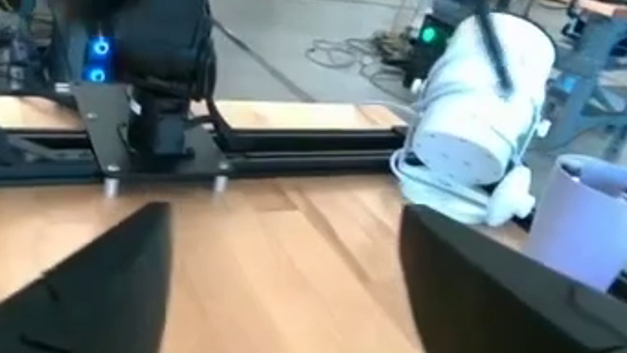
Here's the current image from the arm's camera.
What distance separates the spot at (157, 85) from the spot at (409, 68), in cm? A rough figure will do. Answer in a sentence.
The spot at (157, 85) and the spot at (409, 68) are 351 centimeters apart.

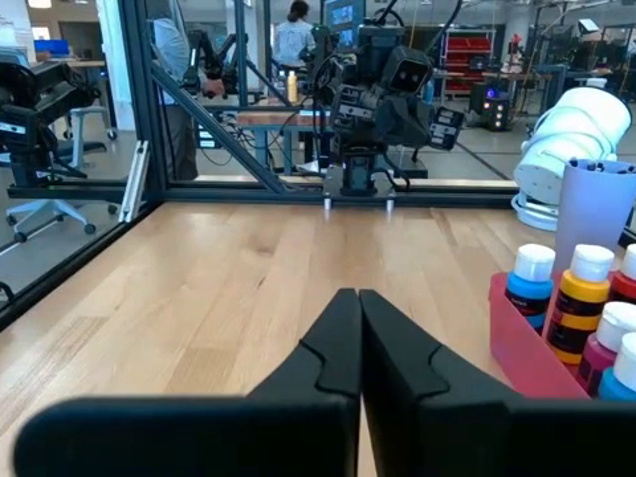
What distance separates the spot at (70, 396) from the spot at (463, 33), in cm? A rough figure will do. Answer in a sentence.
The spot at (70, 396) and the spot at (463, 33) are 542 centimeters apart.

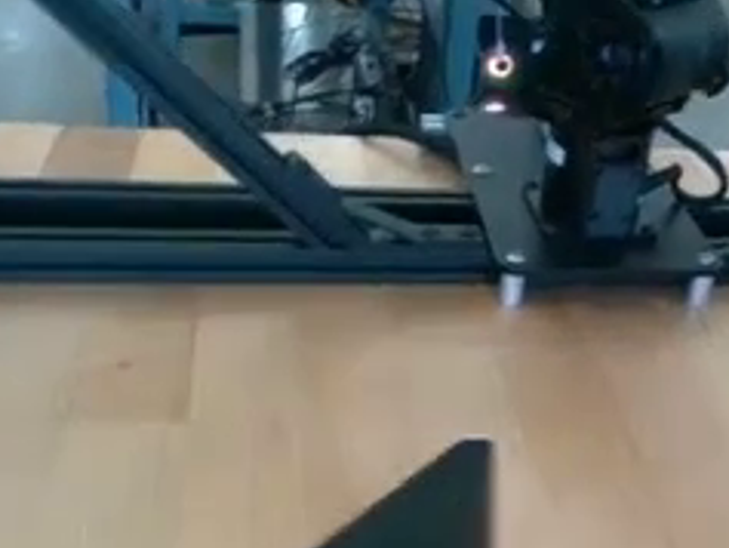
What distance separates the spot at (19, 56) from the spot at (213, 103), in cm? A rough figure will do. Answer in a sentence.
The spot at (19, 56) and the spot at (213, 103) are 247 centimeters apart.

